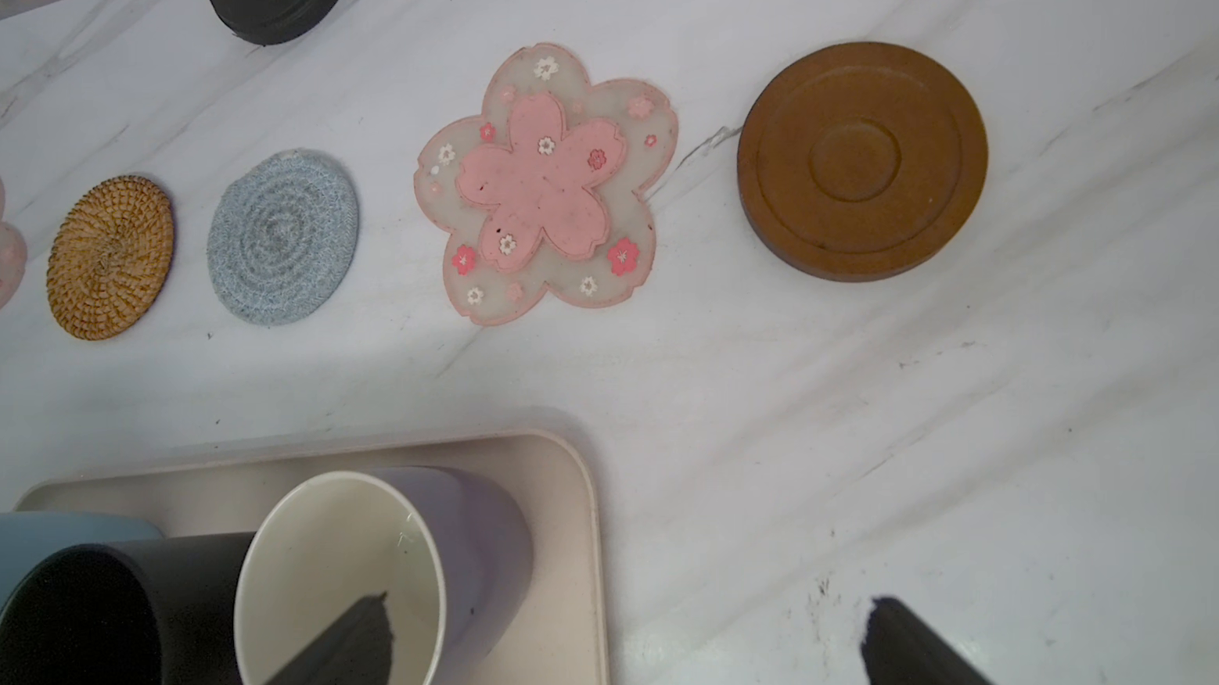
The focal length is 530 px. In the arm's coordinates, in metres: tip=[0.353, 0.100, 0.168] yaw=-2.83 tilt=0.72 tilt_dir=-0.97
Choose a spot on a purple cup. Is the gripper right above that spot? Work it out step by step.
Purple cup: at (477, 530)
Spot straight below the gripper: (699, 526)
Error right in the picture ≈ -0.081 m
Error up in the picture ≈ 0.003 m
Picture right, in the arm's axes = (cos(yaw), sin(yaw)) = (cos(-2.83), sin(-2.83)) = (-0.952, -0.307)
Picture up, in the arm's axes = (-sin(yaw), cos(yaw)) = (0.307, -0.952)
Move = error right × picture right + error up × picture up = -0.081 × (-0.952, -0.307) + 0.003 × (0.307, -0.952) = (0.078, 0.022) m
Goal = tip + move = (0.353, 0.100) + (0.078, 0.022) = (0.431, 0.122) m
Length of the move = √(0.078² + 0.022²) = 0.081 m
Lined up (within 0.02 m)? 0.081 ≥ 0.02, so no
